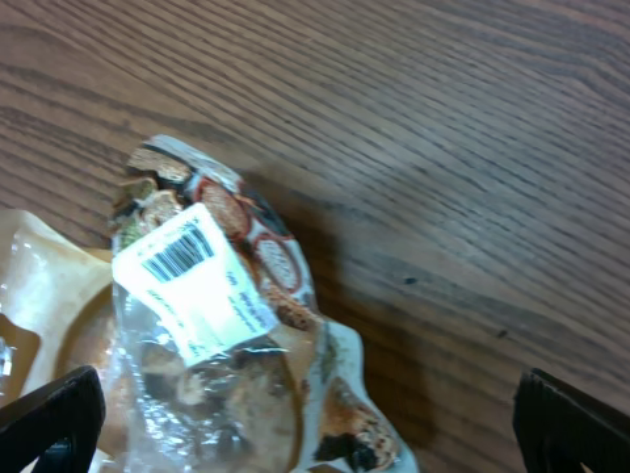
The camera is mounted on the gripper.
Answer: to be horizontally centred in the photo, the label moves right.
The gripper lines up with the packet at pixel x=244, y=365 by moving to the left.
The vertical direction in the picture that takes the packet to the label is up.
